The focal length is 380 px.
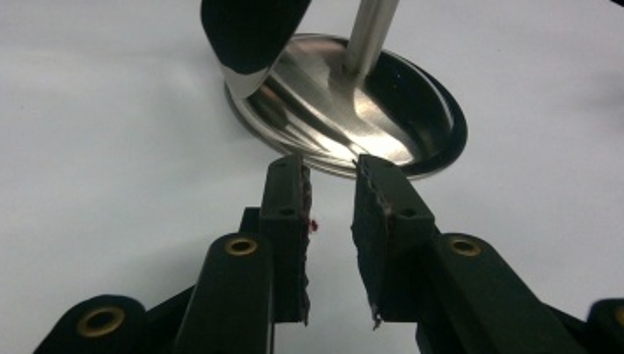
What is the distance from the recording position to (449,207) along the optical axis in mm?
187

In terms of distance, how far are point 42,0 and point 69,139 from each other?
148 millimetres

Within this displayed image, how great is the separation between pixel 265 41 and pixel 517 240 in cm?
14.4

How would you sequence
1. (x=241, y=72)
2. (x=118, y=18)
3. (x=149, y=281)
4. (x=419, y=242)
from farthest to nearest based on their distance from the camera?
(x=118, y=18), (x=241, y=72), (x=149, y=281), (x=419, y=242)

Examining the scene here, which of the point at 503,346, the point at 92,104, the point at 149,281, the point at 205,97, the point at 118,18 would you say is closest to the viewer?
the point at 503,346

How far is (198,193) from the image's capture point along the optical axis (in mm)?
161

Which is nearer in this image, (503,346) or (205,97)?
(503,346)

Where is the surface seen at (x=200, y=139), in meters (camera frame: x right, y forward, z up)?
(-0.055, 0.185, 0.019)

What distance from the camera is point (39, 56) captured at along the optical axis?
20.4 cm

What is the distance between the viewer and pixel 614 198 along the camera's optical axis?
0.219m

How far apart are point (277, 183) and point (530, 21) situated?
434 millimetres

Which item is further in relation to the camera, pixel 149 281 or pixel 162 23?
pixel 162 23

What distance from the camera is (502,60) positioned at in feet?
1.066

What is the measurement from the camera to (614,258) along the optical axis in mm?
185

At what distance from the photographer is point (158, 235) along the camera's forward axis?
0.470 feet

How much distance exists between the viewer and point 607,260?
18.4cm

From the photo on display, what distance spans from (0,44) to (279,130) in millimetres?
168

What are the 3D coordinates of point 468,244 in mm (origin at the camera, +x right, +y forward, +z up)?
(31, 76, -13)

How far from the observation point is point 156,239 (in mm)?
142

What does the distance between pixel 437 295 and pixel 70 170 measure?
0.501 feet

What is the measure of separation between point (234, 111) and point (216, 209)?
69 mm

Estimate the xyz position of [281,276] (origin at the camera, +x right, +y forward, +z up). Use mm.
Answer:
(-6, 79, -20)
